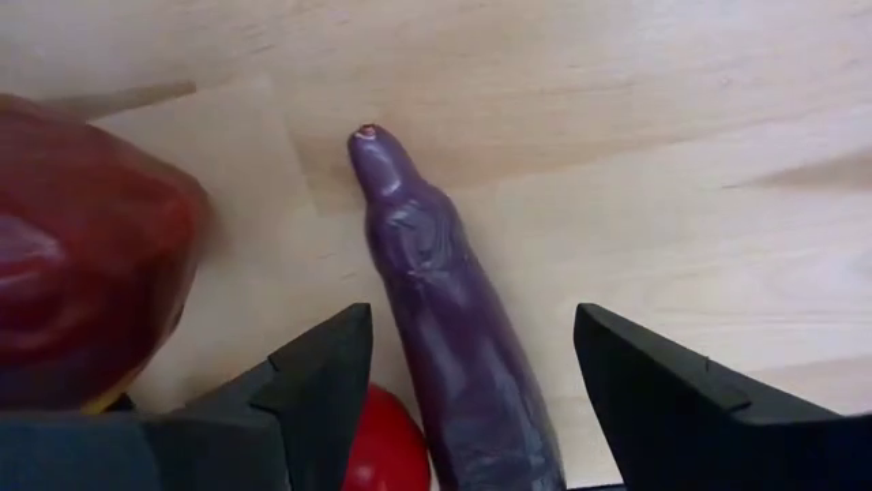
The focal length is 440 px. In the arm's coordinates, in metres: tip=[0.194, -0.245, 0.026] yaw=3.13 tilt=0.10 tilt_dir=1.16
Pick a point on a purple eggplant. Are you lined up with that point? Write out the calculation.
Purple eggplant: at (443, 314)
Going straight down, the gripper lands at: (478, 306)
Offset right in the picture ~ -0.009 m
Offset up in the picture ~ -0.001 m
Picture right, in the arm's axes = (cos(yaw), sin(yaw)) = (cos(3.13), sin(3.13)) = (-1.000, 0.012)
Picture up, in the arm's axes = (-sin(yaw), cos(yaw)) = (-0.012, -1.000)
Move = offset right * picture right + offset up * picture up = -0.009 * (-1.000, 0.012) + (-0.001) * (-0.012, -1.000) = (0.009, 0.001) m
Goal = tip + move = (0.194, -0.245) + (0.009, 0.001) = (0.203, -0.244) m
Distance to move = sqrt(0.009**2 + 0.001**2) = 0.009 m
Lined up (within 0.02 m)? 0.009 < 0.02, so yes
